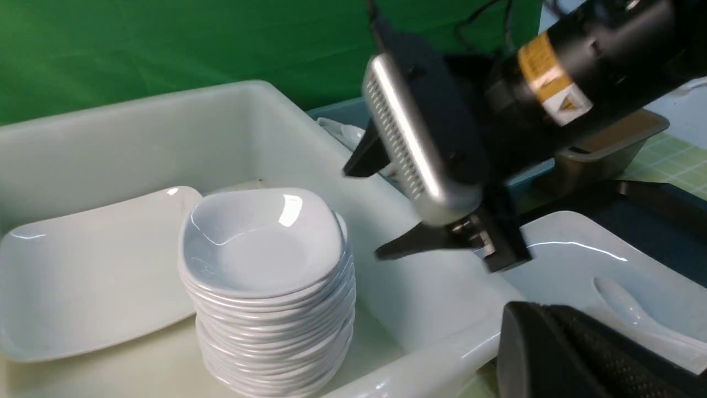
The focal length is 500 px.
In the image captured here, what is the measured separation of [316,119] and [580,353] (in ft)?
2.190

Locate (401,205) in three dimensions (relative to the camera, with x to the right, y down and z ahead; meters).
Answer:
(0.044, 0.006, 0.454)

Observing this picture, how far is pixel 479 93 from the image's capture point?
25.9cm

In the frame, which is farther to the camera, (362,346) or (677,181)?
(677,181)

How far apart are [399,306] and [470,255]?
109mm

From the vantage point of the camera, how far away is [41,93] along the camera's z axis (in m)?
0.590

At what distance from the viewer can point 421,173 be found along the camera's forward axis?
216mm

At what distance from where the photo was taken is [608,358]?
0.290 feet

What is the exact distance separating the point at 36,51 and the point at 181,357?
1.250 ft

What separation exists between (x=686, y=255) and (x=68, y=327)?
69.3 centimetres

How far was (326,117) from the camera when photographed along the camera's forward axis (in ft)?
2.456

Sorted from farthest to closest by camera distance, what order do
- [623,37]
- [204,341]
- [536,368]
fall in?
[204,341] > [623,37] > [536,368]

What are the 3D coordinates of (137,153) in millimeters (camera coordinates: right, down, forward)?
(-273, -58, 637)

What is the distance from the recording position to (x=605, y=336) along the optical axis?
96 millimetres

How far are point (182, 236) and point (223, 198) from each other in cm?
5.5

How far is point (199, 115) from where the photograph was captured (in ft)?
2.146

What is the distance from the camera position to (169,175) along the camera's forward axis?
26.50 inches

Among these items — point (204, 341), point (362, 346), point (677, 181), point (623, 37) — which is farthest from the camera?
point (677, 181)

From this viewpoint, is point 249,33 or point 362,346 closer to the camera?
point 362,346

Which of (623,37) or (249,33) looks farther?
(249,33)

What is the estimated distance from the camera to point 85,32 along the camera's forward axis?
581mm

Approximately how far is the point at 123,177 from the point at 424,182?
0.537 metres

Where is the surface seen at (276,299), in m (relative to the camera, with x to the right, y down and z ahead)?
(-0.052, 0.068, 0.339)
